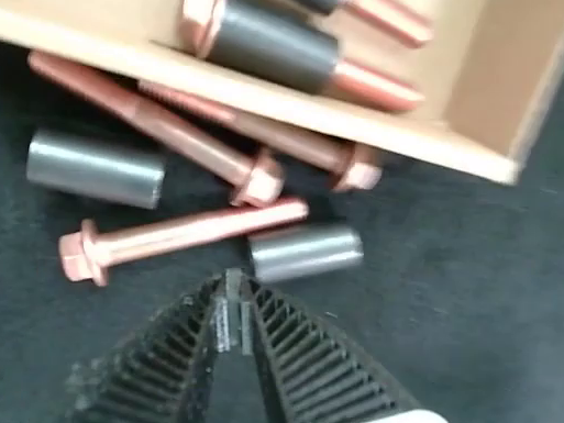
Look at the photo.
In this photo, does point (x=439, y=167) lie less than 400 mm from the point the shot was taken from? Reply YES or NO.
YES.
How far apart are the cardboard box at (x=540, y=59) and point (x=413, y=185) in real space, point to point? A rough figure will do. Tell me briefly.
I'd say 48 mm.
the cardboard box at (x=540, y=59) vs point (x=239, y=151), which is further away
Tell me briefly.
Point (x=239, y=151) is more distant.
